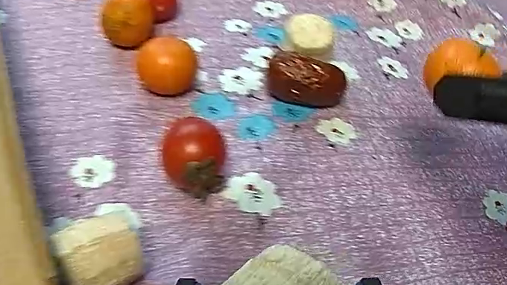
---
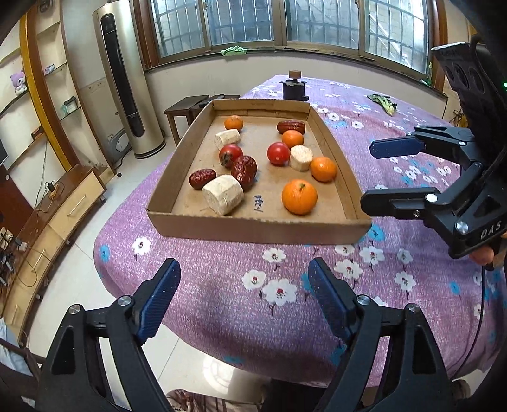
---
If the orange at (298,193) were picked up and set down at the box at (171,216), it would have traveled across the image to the left.
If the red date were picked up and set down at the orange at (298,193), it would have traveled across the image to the right.
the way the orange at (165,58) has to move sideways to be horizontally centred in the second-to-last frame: right.
